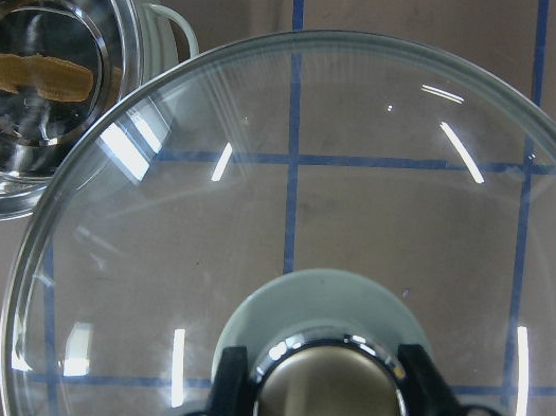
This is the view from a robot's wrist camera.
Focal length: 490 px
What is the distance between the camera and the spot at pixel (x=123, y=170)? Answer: about 9 in
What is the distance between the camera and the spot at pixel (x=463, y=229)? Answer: about 18 in
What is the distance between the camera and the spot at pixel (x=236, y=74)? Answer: about 9 in
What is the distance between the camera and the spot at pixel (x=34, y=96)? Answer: about 17 in
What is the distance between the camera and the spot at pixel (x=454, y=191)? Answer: about 17 in
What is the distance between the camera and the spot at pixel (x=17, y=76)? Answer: about 17 in
